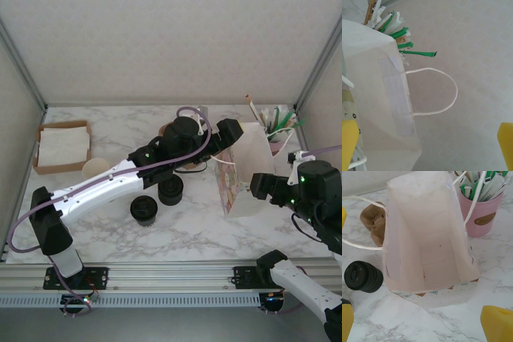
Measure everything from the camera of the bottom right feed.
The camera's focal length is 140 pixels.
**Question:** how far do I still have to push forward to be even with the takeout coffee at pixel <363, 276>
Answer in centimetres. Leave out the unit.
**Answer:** 26.8

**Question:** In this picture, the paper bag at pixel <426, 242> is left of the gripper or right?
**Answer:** right

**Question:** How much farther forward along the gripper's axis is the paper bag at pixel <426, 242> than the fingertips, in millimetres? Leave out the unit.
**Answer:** 366

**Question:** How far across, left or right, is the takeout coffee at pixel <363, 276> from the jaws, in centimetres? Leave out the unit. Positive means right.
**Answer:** -15.2

